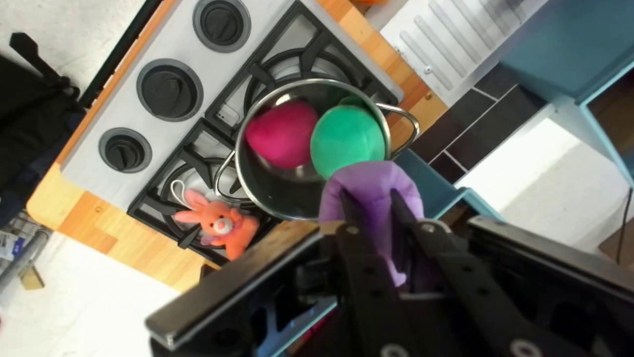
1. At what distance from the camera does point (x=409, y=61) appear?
14.0in
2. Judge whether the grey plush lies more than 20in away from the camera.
Not in this picture
